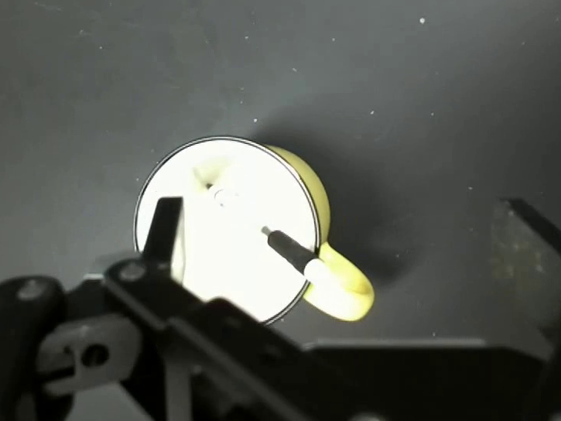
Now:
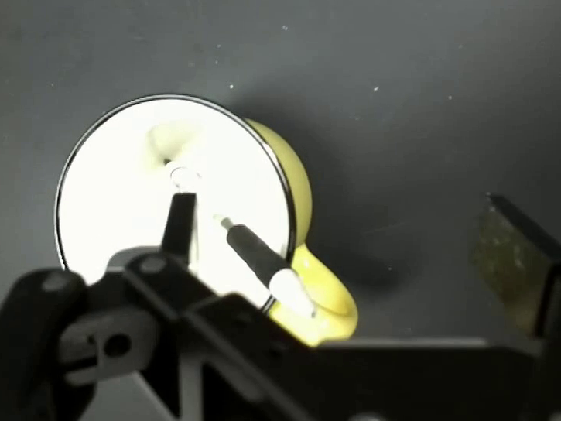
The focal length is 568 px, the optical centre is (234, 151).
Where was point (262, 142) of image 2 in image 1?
[286, 165]
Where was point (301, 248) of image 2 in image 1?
[324, 244]
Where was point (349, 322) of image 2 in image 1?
[367, 298]
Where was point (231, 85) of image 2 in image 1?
[255, 119]
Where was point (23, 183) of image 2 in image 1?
[90, 214]
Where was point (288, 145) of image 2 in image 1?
[305, 164]
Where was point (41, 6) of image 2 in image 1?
[92, 68]
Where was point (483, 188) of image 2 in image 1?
[466, 184]
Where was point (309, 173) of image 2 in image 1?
[325, 184]
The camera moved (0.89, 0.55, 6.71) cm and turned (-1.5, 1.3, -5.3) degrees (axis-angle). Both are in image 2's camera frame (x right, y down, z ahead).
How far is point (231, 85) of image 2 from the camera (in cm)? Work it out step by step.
In image 1: (255, 119)
Lens distortion: small
With the camera's turn undone = (255, 119) rotated by (1.5, -1.3, 5.3) degrees = (246, 106)
Disparity in y = 106 - 85 = 21 px
Pixels from centre = 106 - 151 = -45 px
Depth = (focal length × move down - pixels from centre × move ahead) / disparity = (568 × 0.55 - (-45) × 6.71) / 21 = (312.4 - (-301.95)) / 21 = 614.35 / 21 = 29.3 cm
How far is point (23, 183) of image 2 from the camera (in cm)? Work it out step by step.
In image 1: (90, 214)
Lens distortion: small
With the camera's turn undone = (90, 214) rotated by (1.5, -1.3, 5.3) degrees = (72, 185)
Disparity in x = 72 - 23 = 49 px
Pixels from centre = 72 - 234 = -162 px
Depth = (focal length × move right - pixels from centre × move ahead) / disparity = (568 × 0.89 - (-162) × 6.71) / 49 = (505.52 - (-1087.02)) / 49 = 1592.54 / 49 = 32.5 cm
